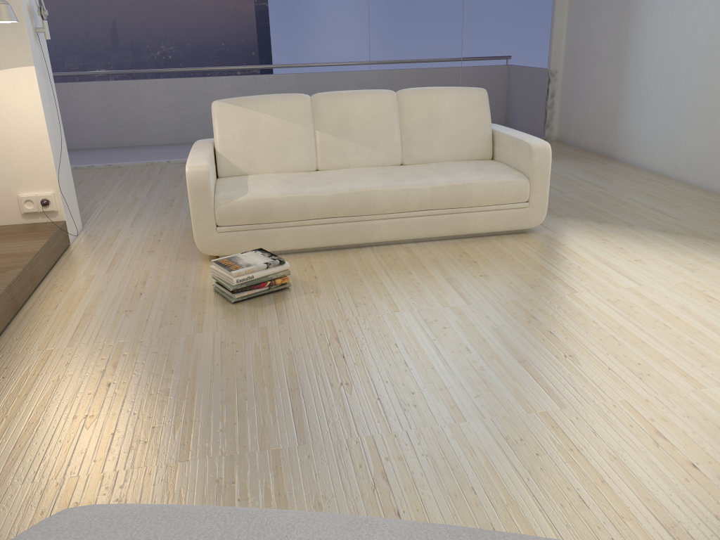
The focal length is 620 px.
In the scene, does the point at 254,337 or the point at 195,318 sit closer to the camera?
the point at 254,337

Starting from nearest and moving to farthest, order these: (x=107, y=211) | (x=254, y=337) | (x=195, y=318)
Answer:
(x=254, y=337)
(x=195, y=318)
(x=107, y=211)

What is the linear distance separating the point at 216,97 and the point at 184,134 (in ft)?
1.91

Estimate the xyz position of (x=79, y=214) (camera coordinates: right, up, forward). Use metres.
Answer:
(-1.91, 0.38, 4.25)

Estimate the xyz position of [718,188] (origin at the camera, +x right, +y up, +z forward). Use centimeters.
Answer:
(272, 62, 473)

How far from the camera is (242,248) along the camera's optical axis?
3.61m

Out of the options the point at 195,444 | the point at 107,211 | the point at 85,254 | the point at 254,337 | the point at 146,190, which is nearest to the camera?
the point at 195,444

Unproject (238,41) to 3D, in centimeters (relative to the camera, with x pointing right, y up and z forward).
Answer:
(-242, 453, 1239)

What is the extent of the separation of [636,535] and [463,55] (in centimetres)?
584

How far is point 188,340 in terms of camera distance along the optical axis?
268cm

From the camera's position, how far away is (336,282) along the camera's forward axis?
10.7ft

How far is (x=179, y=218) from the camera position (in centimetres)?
449

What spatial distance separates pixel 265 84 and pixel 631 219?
4.73 m

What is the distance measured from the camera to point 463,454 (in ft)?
6.29

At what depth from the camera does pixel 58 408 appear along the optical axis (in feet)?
7.28

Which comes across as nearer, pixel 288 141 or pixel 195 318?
pixel 195 318

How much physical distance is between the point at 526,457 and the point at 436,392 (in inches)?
17.3

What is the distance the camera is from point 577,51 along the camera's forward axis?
21.3ft

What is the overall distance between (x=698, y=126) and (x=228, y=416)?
4443 millimetres

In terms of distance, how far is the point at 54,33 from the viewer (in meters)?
9.68

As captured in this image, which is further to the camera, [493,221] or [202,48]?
[202,48]

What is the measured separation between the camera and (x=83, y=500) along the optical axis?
1769 millimetres

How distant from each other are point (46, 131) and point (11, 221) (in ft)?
2.01
